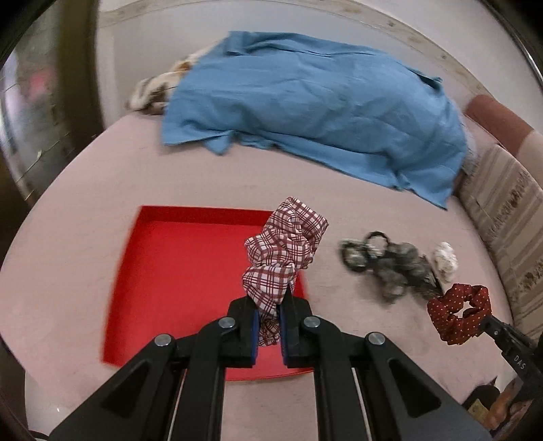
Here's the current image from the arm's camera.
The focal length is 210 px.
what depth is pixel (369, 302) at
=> 283 mm.
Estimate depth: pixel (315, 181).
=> 462 mm.
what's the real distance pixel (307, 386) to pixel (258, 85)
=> 650 mm.
